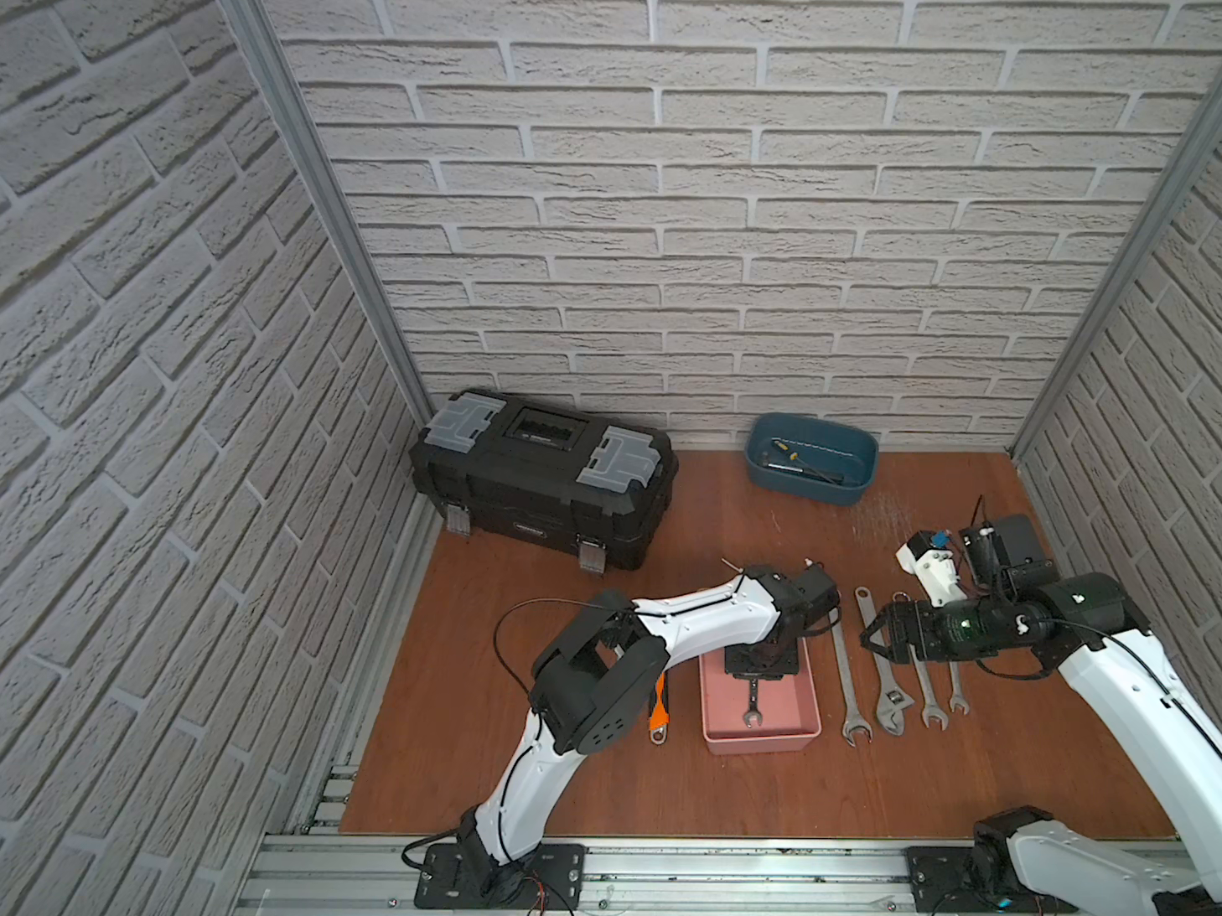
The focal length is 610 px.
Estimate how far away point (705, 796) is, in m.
0.82
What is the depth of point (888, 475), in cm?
119.0
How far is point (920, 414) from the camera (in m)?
1.21
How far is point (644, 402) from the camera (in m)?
1.18
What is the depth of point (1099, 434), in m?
1.03
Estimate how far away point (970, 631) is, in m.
0.62
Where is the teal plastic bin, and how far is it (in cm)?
(820, 458), 121.4 cm
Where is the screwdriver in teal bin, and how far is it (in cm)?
(795, 456), 120.3 cm
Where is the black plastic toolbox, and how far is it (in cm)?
(624, 478), 93.8 cm
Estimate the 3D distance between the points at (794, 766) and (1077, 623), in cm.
47.5
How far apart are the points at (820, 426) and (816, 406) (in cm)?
4.4
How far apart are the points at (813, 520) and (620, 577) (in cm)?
36.9
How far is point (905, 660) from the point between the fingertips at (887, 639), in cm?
9.3
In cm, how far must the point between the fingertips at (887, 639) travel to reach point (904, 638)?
9.6
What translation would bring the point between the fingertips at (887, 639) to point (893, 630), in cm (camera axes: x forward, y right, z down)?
-9.0, -2.1, -3.0
